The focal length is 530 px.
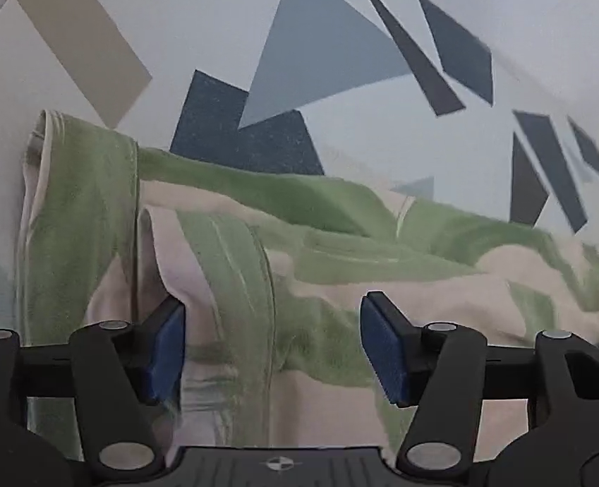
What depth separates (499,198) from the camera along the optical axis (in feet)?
1.086

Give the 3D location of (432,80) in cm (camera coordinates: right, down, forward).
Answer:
(9.5, -11.3, 35.0)

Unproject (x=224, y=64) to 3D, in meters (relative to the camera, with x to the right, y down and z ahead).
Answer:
(-0.035, -0.084, 0.236)

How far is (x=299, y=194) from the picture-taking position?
21.3 centimetres

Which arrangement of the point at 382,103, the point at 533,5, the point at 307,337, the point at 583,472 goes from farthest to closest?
the point at 533,5 → the point at 382,103 → the point at 307,337 → the point at 583,472

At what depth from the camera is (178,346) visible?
12.2 centimetres

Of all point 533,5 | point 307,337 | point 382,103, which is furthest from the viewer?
point 533,5

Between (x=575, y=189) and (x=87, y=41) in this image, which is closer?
(x=87, y=41)

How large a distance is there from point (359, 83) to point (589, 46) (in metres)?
0.365

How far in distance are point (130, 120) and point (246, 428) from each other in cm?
11.9

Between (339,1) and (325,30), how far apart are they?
0.045 meters

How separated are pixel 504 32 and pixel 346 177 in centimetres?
35.8

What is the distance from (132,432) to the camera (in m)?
0.068

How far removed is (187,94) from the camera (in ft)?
0.703

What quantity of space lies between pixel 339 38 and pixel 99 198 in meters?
0.204

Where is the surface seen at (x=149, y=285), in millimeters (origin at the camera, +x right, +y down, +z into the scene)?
(-45, 13, 155)

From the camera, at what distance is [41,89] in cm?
16.2

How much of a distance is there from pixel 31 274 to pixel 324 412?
10.4cm

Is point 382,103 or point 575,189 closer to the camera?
point 382,103

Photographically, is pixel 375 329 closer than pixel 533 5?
Yes

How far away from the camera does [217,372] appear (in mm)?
151

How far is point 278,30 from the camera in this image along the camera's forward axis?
272 mm

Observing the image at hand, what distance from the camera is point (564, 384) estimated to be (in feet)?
0.260
